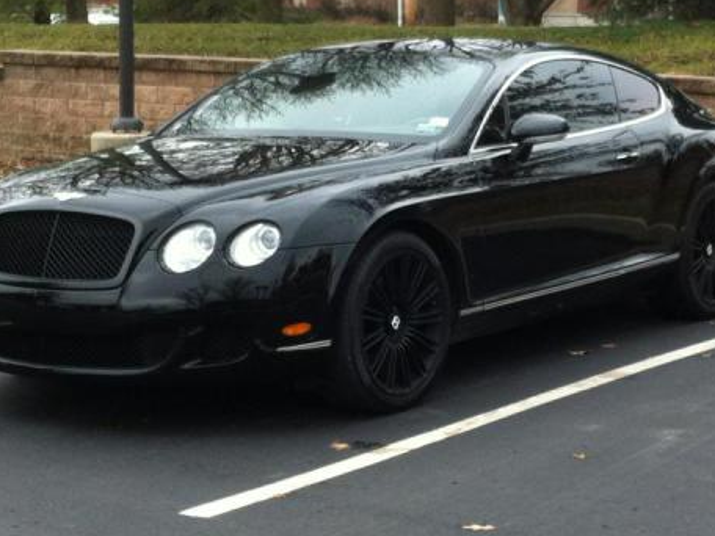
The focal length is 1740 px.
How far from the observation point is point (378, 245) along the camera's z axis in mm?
7109

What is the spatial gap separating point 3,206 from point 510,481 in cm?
245

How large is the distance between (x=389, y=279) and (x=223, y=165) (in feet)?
2.91

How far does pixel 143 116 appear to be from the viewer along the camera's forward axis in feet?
56.6

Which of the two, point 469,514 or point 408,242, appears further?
point 408,242

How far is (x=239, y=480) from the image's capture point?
247 inches

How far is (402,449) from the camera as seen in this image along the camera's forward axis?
22.0ft

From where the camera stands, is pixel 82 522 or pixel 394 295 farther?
pixel 394 295

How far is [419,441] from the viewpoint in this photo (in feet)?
22.4

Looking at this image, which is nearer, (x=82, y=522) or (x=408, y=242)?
(x=82, y=522)

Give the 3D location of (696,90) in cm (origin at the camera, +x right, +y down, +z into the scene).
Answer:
(288, -151, 1466)

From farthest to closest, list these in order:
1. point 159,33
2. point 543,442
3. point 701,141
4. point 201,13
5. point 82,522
point 201,13, point 159,33, point 701,141, point 543,442, point 82,522

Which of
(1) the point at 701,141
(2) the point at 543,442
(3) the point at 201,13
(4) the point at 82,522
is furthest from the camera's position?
(3) the point at 201,13

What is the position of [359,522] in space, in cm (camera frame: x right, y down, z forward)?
(1, 84, 574)

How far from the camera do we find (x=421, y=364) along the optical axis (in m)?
7.36

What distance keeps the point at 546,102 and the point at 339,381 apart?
2.19 m

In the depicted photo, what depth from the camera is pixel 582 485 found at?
617cm

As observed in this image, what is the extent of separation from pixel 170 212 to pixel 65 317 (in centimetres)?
58

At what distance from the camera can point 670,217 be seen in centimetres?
911

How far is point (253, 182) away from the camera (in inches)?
279

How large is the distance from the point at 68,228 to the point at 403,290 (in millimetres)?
1395

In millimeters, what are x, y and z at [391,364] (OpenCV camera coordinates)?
(140, 400, 7218)

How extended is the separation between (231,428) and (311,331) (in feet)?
1.87
